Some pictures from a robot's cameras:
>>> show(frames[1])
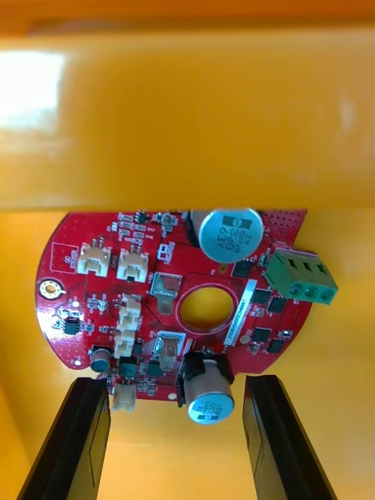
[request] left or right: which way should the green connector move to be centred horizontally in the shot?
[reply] Left
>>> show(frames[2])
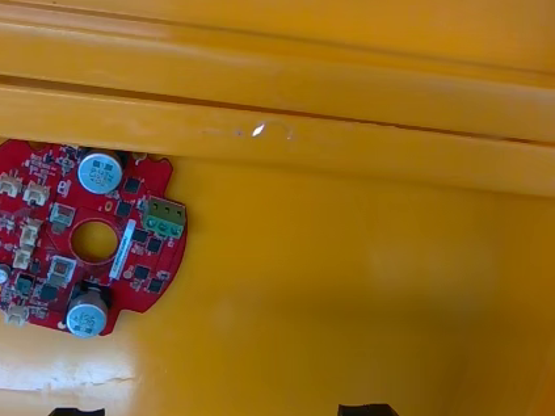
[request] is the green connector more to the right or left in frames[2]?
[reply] Left
